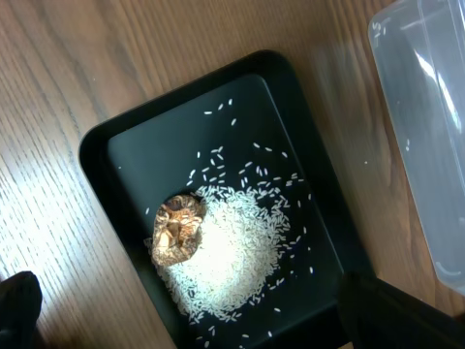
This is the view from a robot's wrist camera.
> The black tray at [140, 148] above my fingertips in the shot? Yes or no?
Yes.
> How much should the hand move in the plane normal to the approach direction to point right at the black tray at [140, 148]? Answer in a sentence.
You'd move 4.3 cm to the left and 3.2 cm down.
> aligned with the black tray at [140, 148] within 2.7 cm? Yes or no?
No
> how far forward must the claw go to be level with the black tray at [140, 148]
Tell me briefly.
Approx. 19.5 cm.
